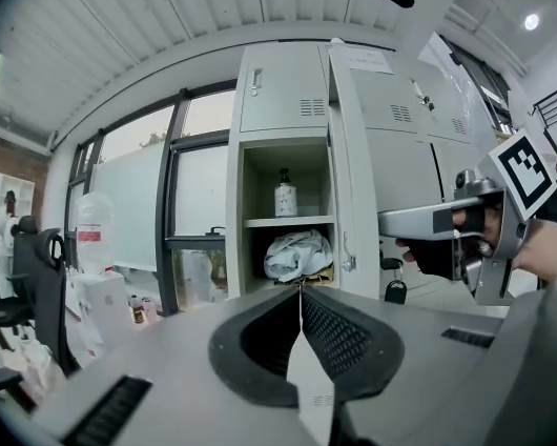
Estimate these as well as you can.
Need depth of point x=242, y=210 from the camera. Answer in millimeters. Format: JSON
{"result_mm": 427}
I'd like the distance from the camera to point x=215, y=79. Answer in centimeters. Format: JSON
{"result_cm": 122.0}
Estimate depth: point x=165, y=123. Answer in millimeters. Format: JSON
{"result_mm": 1342}
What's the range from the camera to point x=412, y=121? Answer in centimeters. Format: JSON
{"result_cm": 33.6}
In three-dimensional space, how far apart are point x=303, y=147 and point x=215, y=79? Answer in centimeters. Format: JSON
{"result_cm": 164.4}
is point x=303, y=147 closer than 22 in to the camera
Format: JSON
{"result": true}
